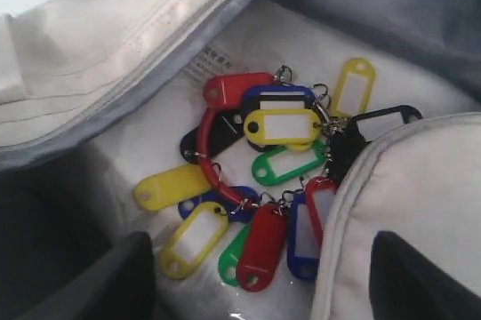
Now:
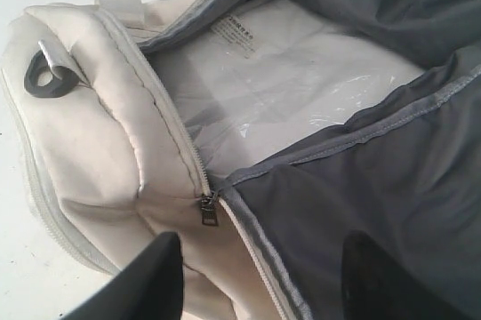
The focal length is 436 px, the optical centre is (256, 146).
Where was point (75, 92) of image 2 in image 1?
out of view
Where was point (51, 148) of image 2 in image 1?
out of view
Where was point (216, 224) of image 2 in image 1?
out of view
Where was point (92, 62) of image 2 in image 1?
out of view
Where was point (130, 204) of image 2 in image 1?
out of view
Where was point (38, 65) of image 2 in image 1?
out of view
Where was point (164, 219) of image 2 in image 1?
out of view
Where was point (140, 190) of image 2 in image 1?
out of view
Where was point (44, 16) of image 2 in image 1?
out of view
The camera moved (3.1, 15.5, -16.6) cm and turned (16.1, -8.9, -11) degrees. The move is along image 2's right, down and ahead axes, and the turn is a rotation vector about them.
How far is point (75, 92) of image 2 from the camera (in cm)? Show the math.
Same point in image 1: out of view, so can't triangulate
Depth ≈ 25.4 cm
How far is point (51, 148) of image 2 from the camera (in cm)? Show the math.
Same point in image 1: out of view, so can't triangulate
Depth ≈ 24.1 cm
